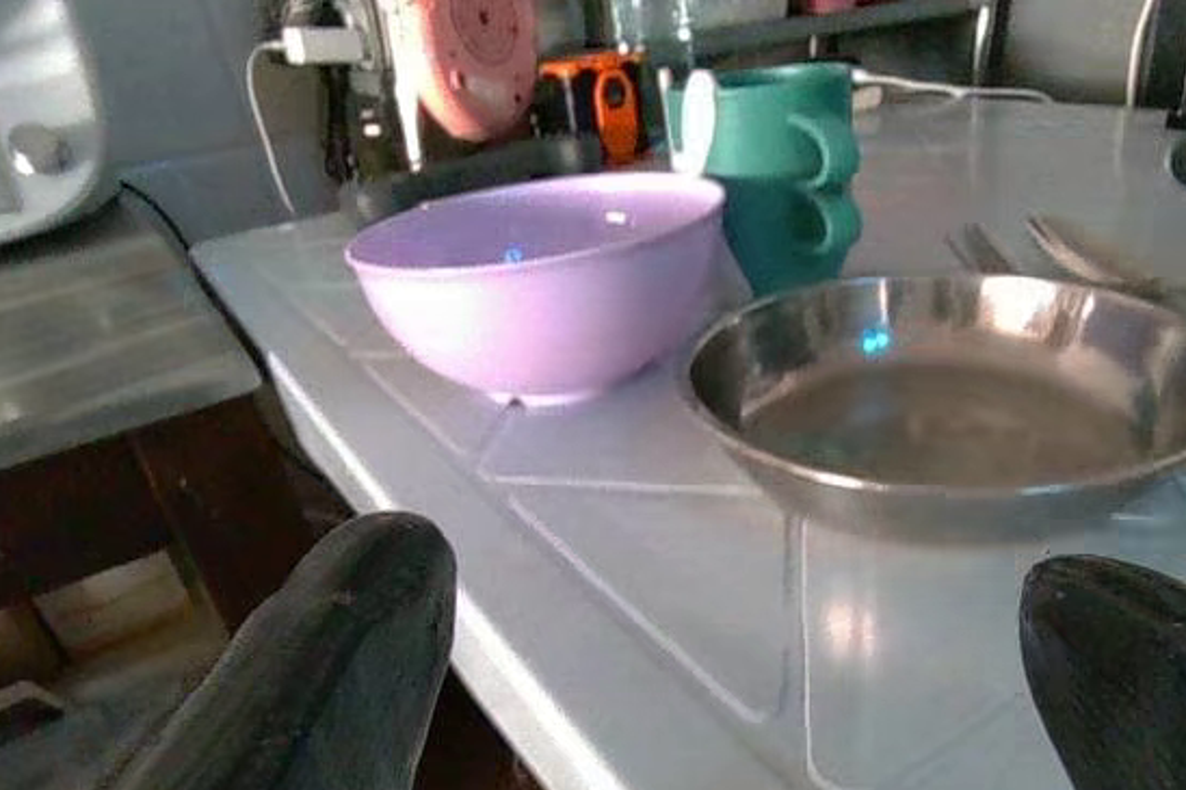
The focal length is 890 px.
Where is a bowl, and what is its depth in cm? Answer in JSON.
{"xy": [542, 291], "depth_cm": 27.8}
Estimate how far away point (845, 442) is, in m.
0.279
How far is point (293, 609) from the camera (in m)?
0.074
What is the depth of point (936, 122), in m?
0.751
